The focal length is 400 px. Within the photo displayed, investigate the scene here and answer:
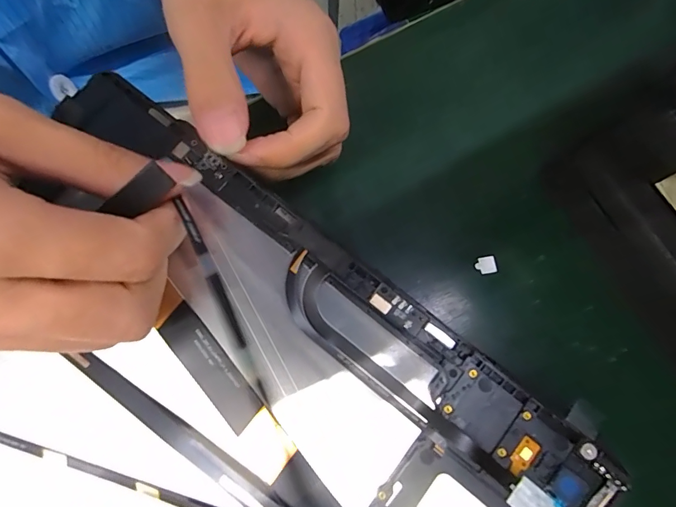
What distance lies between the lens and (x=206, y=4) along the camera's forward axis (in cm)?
14.6

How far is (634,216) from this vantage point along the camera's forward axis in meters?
0.166

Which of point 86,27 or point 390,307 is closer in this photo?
point 390,307

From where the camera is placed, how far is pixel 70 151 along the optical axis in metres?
0.115

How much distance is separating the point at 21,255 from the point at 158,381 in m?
0.066

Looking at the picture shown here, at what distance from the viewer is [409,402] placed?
13.4 centimetres

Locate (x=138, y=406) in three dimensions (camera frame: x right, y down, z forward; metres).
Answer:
(-0.068, 0.052, 0.134)

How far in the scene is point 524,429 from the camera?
0.130m

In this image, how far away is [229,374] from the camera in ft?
0.448

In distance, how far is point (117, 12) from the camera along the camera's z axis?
24.9cm

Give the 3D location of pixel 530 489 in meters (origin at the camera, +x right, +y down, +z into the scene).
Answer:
(0.061, 0.075, 0.126)

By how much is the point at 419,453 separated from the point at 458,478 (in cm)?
1.5

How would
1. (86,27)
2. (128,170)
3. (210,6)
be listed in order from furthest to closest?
1. (86,27)
2. (210,6)
3. (128,170)

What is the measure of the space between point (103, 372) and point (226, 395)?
4.4 cm

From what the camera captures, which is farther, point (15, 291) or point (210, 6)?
point (210, 6)

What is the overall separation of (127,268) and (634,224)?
0.635 ft

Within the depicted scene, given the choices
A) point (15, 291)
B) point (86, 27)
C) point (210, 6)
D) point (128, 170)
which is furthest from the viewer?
point (86, 27)

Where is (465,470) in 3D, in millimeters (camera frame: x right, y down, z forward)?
(41, 71, 128)

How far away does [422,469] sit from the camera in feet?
0.422

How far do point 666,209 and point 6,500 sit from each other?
0.261 m

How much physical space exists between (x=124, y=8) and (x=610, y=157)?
0.940 feet

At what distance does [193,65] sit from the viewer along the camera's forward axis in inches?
5.56

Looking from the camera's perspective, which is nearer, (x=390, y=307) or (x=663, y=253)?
(x=390, y=307)
